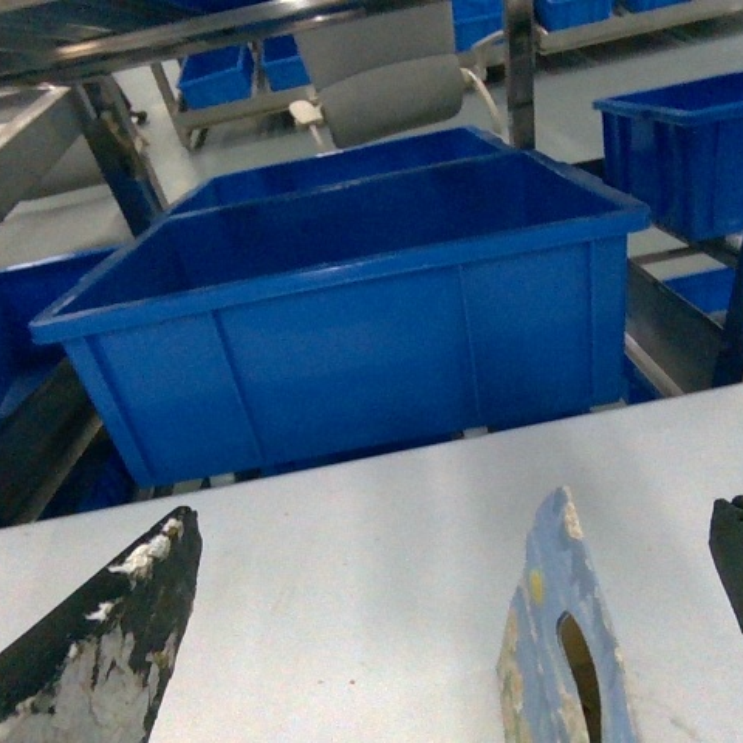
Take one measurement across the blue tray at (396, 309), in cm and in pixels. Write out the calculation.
True span ≈ 42.8 cm
Endpoints: (78, 370), (625, 267)
Span in the image = √((625 - 78)² + (370 - 267)²) = 557 px
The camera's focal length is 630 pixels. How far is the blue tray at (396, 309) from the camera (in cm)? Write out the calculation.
Distance = focal length · true span / span in the image = 630 · 42.8 / 557 = 48.4 cm
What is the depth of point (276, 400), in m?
0.51
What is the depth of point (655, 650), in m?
0.32
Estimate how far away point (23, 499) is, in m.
0.58
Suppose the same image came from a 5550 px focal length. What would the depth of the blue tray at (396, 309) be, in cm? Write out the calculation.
Distance = focal length · true span / span in the image = 5550 · 42.8 / 557 = 426.5 cm
